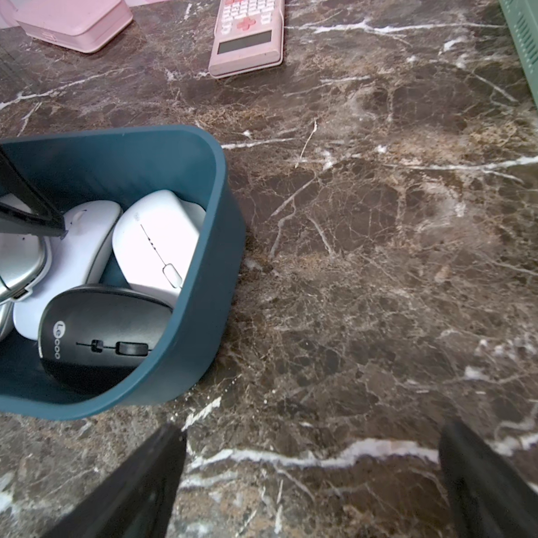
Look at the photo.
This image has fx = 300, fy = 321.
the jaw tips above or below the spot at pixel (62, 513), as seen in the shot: above
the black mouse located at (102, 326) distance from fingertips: 140 millimeters
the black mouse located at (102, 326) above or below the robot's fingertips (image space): above
